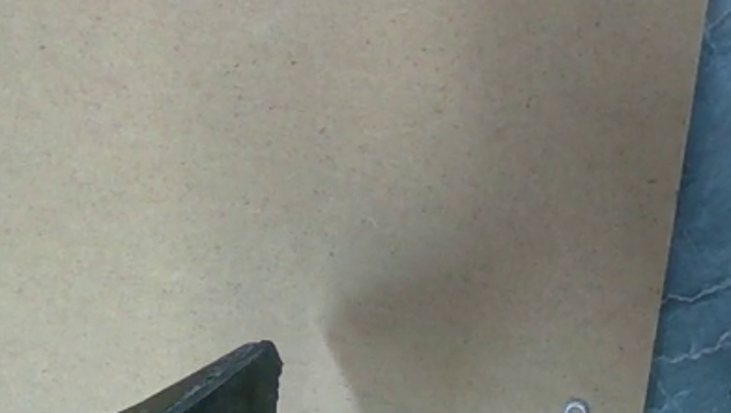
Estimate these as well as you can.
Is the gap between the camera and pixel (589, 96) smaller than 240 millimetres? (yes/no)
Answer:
yes
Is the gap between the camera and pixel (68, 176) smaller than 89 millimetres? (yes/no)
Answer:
no
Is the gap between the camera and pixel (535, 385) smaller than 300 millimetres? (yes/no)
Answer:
yes
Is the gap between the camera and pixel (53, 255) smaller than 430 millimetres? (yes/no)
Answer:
yes
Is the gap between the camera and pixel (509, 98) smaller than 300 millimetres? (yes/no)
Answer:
yes
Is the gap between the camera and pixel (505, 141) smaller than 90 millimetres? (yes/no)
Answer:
no
